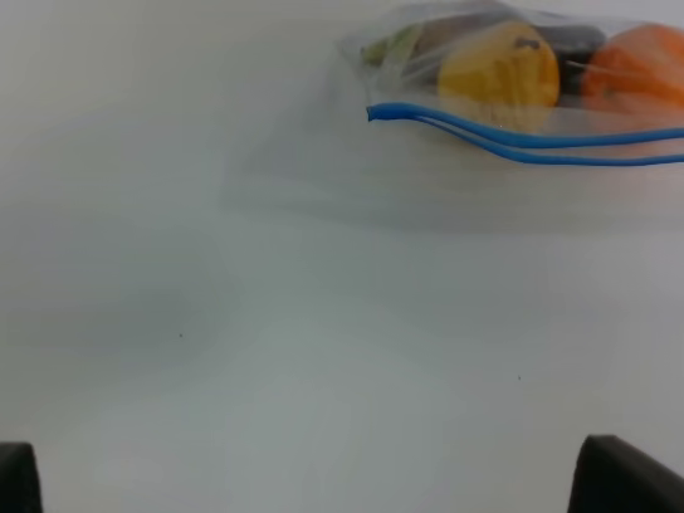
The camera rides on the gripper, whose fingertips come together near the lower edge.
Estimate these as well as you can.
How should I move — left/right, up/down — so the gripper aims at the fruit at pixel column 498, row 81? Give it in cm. right by 13.1 cm, up by 1.7 cm
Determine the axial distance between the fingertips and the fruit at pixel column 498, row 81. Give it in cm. 39.7 cm
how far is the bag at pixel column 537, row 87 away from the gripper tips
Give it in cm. 41.9 cm
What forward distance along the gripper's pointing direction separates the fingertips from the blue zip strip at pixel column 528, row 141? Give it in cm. 38.9 cm
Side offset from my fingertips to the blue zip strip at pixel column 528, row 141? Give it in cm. right by 15.2 cm
